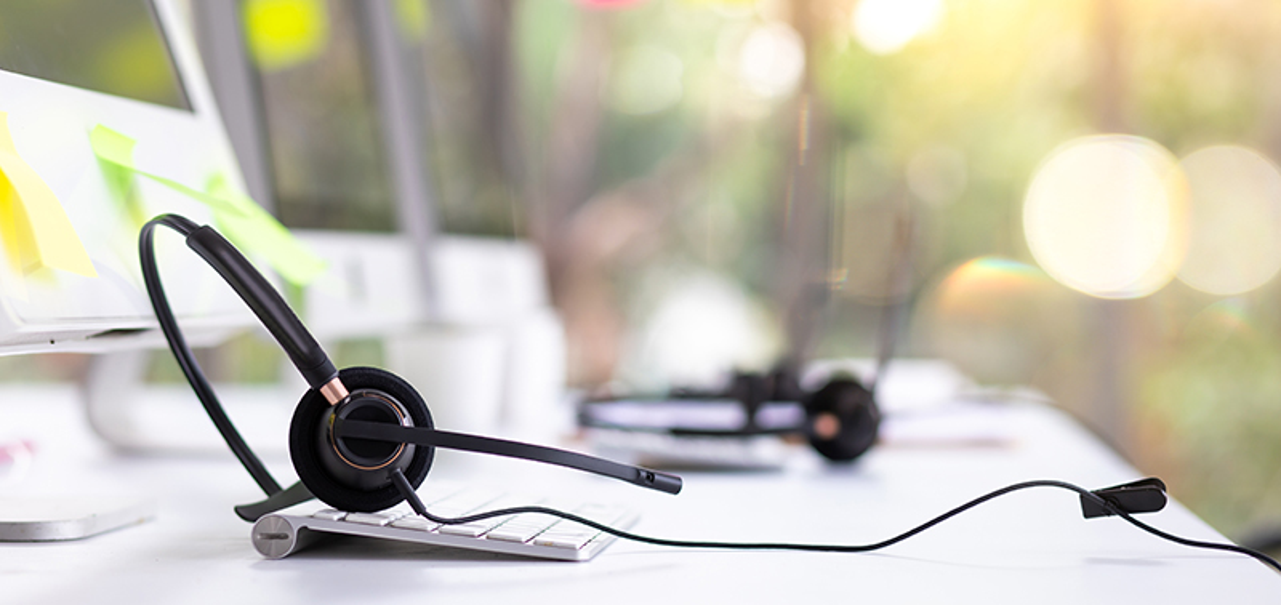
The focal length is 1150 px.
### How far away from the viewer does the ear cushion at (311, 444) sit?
It's about 44.1 cm away.

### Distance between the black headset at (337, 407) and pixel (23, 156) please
Approximately 16.6 cm.

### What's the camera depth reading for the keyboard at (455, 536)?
About 43.9 cm.

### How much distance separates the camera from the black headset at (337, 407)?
I'd estimate 43.3 cm.

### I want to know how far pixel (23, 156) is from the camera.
It's roughly 45.9 cm from the lens.

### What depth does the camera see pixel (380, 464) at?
Depth: 43.7 cm.

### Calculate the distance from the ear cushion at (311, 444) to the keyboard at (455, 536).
6.6 cm

